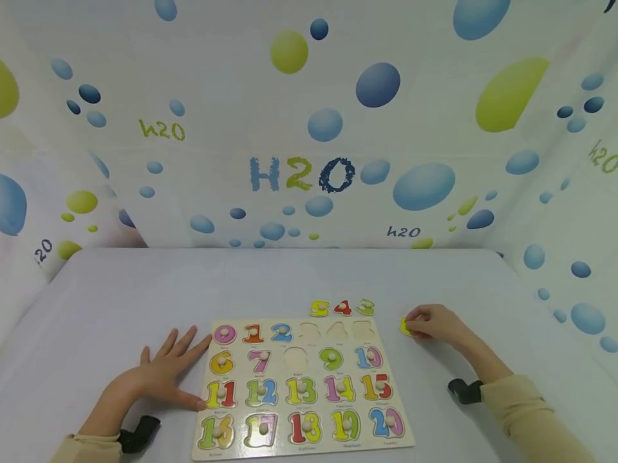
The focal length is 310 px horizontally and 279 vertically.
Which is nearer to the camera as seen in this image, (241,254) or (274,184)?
(274,184)

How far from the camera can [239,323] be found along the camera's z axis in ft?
1.784

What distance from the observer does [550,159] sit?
25.47 inches

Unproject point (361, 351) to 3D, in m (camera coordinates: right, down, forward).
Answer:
(0.087, 0.227, 0.530)

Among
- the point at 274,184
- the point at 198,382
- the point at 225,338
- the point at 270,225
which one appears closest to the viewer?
the point at 198,382

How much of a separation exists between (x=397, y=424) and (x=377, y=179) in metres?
0.447

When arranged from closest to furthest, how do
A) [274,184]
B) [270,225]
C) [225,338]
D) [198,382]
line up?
1. [198,382]
2. [225,338]
3. [274,184]
4. [270,225]

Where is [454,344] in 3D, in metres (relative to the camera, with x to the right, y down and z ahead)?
(0.227, 0.195, 0.496)

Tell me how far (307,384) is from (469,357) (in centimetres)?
24.6

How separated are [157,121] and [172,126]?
31 millimetres

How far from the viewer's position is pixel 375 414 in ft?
1.480

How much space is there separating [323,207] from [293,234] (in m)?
0.108

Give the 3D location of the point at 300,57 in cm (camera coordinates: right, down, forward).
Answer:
(-1.2, -27.1, 43.0)

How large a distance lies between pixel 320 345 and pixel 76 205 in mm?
576

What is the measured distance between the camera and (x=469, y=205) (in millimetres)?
723

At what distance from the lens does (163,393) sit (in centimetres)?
40.3

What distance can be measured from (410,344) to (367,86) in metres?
0.481

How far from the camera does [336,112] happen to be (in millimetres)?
507

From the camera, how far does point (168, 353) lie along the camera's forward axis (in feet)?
1.555

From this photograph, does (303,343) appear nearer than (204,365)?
No

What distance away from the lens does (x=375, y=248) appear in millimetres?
775

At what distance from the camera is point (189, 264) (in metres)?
0.667
